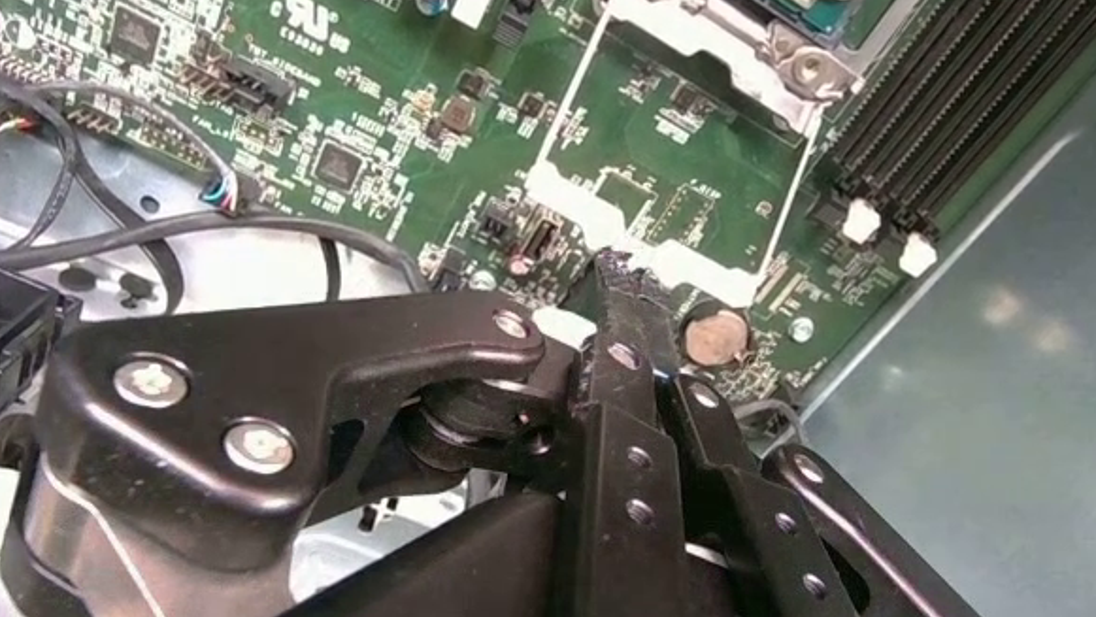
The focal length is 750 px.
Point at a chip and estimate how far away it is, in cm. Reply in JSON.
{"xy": [134, 33], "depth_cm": 19.0}
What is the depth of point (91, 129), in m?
0.217
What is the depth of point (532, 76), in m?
0.195
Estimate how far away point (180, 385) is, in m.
0.071
